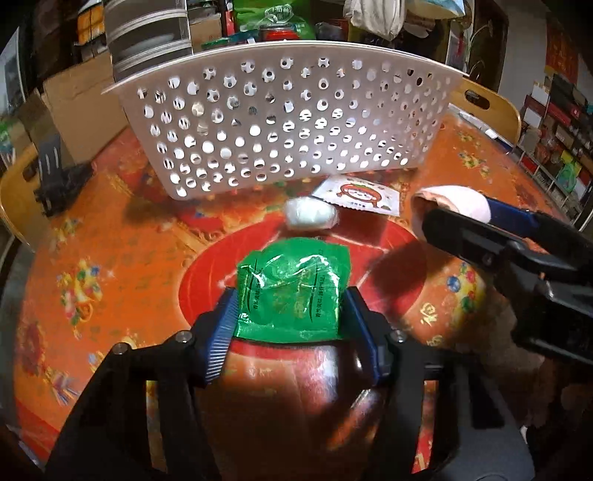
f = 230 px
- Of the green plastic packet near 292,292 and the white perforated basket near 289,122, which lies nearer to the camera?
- It looks like the green plastic packet is nearer.
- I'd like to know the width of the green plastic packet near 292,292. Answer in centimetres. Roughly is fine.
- I'd put it at 6 cm.
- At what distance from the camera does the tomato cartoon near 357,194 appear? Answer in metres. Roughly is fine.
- The tomato cartoon near 357,194 sits about 0.17 m away.
